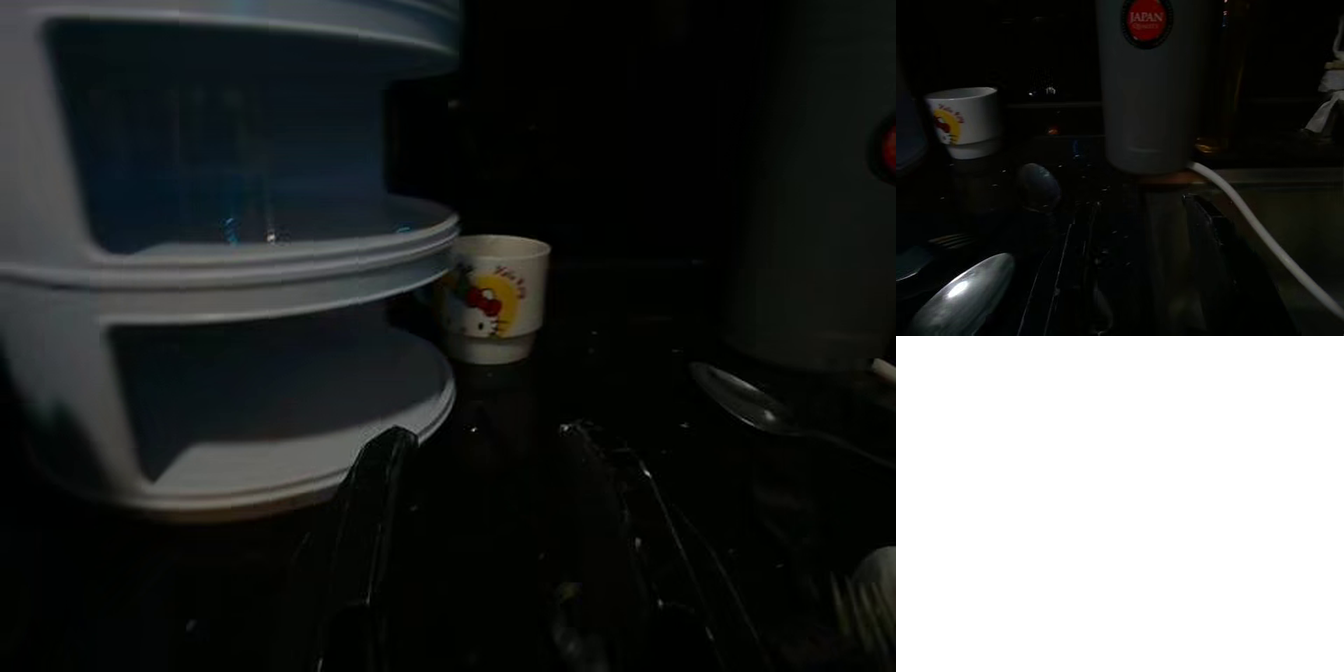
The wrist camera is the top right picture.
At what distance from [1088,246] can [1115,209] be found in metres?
0.182

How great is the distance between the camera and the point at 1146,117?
29.1 cm

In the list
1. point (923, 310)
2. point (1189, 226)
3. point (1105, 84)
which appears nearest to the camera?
point (1189, 226)

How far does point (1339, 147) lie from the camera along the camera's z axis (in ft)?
1.209

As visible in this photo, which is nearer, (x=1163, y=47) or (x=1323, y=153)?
(x=1163, y=47)

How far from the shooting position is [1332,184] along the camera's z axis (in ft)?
1.127

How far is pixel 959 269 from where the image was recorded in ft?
0.612

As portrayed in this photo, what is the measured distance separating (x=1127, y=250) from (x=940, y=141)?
1.001 ft

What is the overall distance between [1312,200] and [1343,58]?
6.86 inches

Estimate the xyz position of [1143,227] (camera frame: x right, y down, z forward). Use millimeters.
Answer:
(20, 54, 235)

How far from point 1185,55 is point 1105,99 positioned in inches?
3.82

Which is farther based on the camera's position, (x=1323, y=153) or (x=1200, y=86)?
(x=1323, y=153)

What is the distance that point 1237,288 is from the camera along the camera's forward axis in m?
0.067

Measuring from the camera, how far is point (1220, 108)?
344 mm

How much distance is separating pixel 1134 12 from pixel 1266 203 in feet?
0.862

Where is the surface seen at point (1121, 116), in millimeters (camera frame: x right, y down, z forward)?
(3, -49, 301)

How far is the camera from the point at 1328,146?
0.372 metres

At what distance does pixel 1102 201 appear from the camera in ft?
0.886

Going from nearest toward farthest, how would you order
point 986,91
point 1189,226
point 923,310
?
1. point 1189,226
2. point 923,310
3. point 986,91

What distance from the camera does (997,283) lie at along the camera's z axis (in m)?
0.163

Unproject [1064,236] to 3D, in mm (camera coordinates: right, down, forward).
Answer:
(-16, 22, 85)

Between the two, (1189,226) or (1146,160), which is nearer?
(1189,226)

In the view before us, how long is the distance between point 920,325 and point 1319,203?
0.400 meters
